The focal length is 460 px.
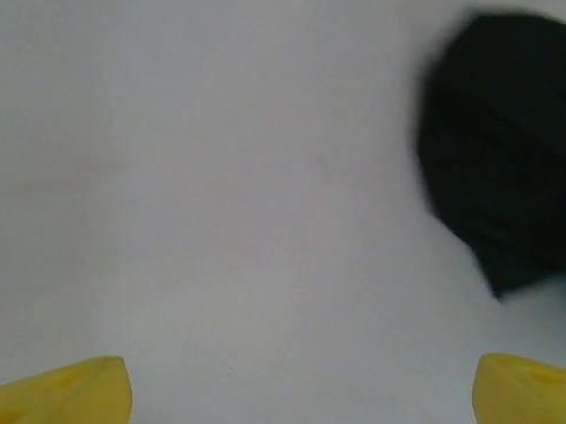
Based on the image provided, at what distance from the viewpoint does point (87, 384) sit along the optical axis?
8.0 centimetres

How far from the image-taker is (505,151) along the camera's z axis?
30.8 centimetres

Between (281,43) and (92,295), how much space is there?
211mm

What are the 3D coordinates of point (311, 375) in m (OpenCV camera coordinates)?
(0.015, 0.085, 0.236)

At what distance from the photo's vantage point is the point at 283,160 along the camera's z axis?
0.282m

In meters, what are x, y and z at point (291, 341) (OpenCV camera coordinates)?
(0.005, 0.068, 0.239)

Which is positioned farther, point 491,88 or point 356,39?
point 356,39

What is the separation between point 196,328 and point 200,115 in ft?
0.399

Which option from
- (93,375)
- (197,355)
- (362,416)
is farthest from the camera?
(362,416)

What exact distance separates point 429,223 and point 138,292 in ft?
0.666

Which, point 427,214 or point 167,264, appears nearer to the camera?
point 167,264

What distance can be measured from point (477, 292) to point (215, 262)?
191 mm

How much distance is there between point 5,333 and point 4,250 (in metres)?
0.035

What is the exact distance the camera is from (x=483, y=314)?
30.9cm

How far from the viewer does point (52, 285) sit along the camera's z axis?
0.198m

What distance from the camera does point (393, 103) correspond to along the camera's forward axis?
1.152 ft

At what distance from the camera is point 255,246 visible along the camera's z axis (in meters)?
0.250

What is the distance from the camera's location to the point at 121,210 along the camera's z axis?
224 millimetres

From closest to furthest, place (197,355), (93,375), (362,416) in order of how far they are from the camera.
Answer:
(93,375), (197,355), (362,416)

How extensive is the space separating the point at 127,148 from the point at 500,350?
0.882ft

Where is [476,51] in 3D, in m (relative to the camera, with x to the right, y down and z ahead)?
(0.142, -0.118, 0.329)

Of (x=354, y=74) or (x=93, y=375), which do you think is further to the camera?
(x=354, y=74)

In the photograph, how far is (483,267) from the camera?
1.071ft
